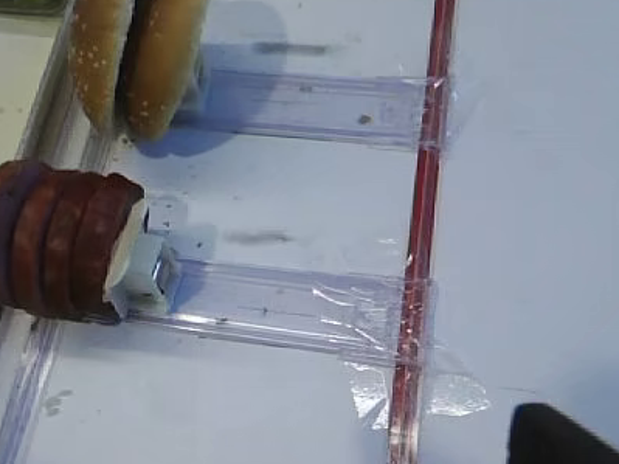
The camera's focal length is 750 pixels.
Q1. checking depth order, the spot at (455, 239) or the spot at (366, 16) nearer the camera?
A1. The spot at (455, 239), I think.

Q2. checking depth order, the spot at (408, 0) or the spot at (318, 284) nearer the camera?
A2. The spot at (318, 284), I think.

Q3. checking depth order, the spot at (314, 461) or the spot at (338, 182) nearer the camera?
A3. The spot at (314, 461), I think.

